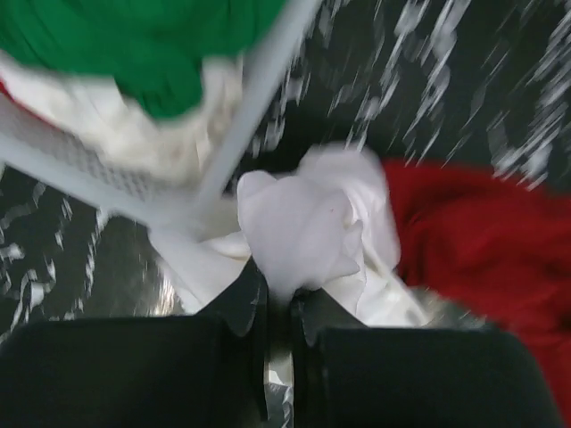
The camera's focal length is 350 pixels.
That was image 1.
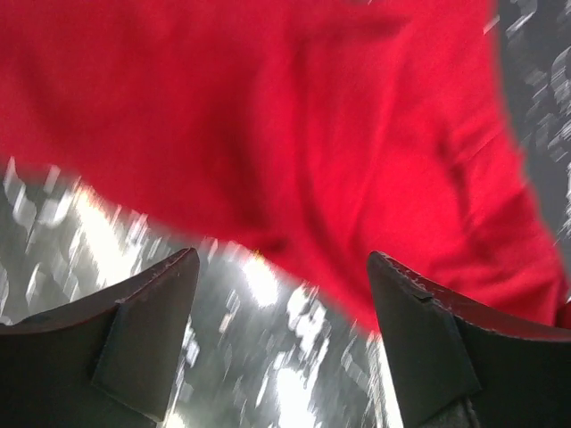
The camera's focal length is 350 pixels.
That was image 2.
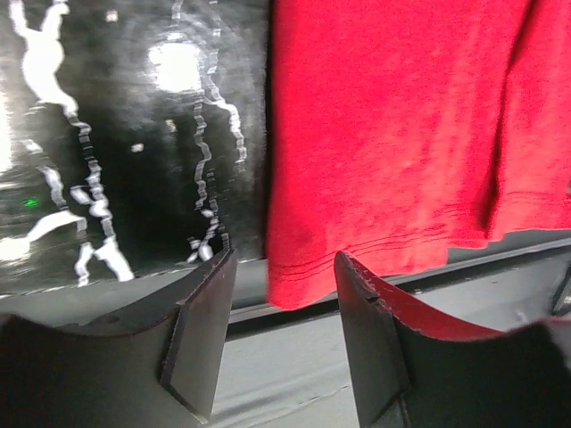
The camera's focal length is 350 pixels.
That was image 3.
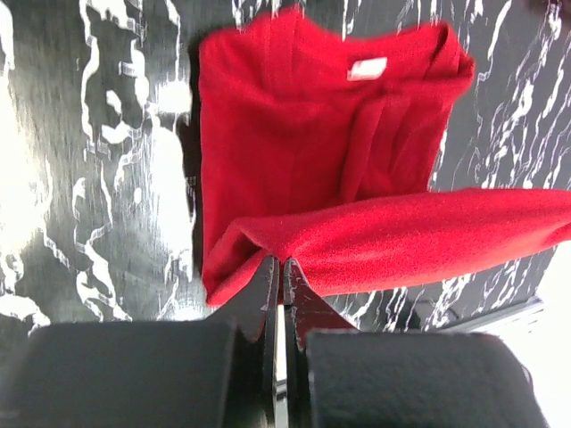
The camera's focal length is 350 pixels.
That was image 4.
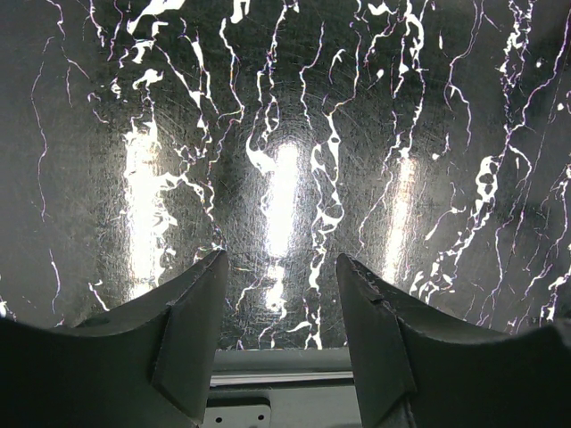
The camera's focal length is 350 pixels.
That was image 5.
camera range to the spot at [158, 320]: 75 mm
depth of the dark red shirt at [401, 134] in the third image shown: 161 mm
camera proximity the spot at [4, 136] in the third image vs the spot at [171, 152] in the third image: The spot at [4, 136] in the third image
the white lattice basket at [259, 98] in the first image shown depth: 253 mm
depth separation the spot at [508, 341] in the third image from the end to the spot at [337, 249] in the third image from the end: 125 mm
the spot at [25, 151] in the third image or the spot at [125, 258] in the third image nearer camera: The spot at [25, 151] in the third image
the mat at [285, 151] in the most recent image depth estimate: 286 mm
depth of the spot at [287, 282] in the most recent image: 315 mm
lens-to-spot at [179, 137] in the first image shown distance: 290 mm
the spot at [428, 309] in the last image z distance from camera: 88 mm
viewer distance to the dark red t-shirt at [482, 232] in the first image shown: 365 mm
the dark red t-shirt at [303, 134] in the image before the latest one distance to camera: 282 mm
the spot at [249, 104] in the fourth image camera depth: 247 mm
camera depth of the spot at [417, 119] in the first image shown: 374 mm
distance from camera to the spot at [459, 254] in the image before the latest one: 200 mm
